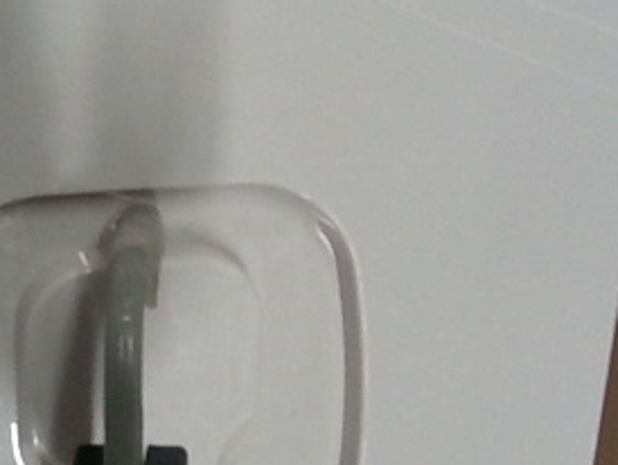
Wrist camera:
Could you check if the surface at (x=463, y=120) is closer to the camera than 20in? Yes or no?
yes
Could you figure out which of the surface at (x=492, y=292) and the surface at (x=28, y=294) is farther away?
the surface at (x=492, y=292)
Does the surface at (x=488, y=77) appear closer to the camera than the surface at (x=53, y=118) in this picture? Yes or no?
no
